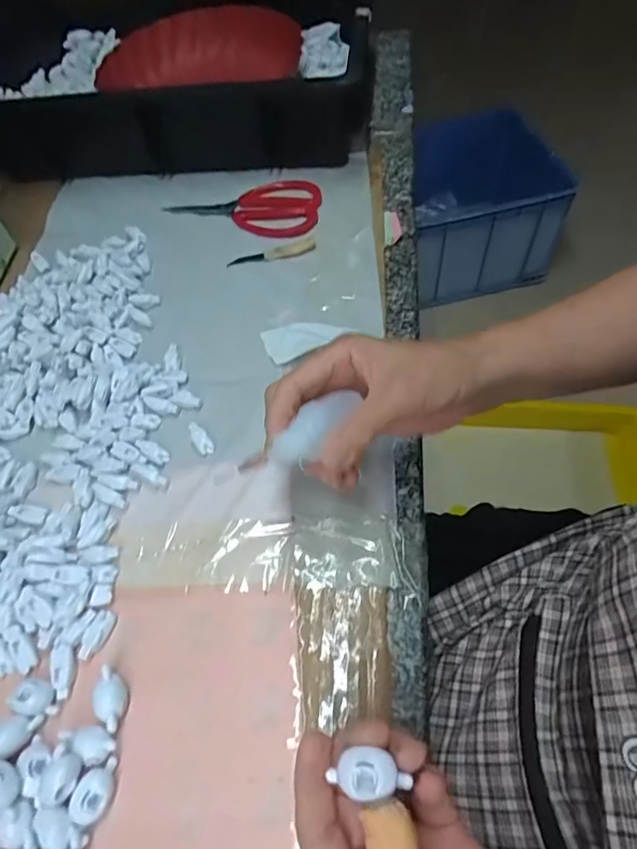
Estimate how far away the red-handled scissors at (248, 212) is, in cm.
51.3
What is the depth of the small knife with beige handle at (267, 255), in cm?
46.9
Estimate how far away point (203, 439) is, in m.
0.371
